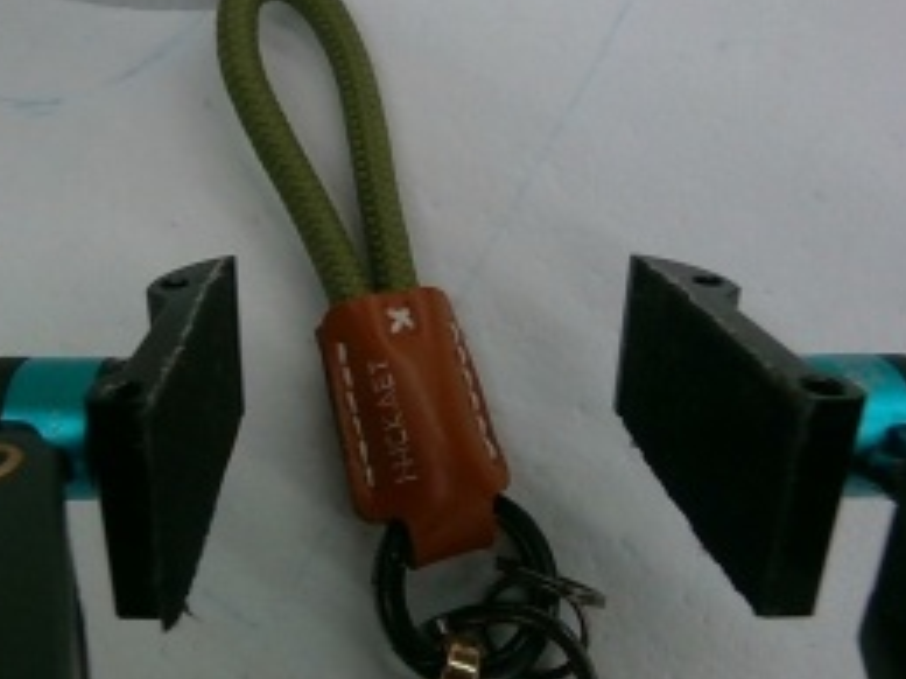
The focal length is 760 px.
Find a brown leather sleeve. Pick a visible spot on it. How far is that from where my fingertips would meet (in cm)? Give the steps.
Where the fingertips would meet: at (412, 330), depth ≈ 11.2 cm
Brown leather sleeve: at (421, 456), depth ≈ 10.8 cm
Forward = object depth − fingertip depth = 10.8 − 11.2 = -0.4 cm
Right of the fingertips ≈ 0.1 cm
Down from the fingertips ≈ 1.8 cm
Total distance = √(forward² + right² + down²) = √((-0.4)² + 0.1² + 1.8²) = 1.8 cm
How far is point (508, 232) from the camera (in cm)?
13.1
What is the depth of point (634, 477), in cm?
11.7
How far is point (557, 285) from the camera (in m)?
0.128
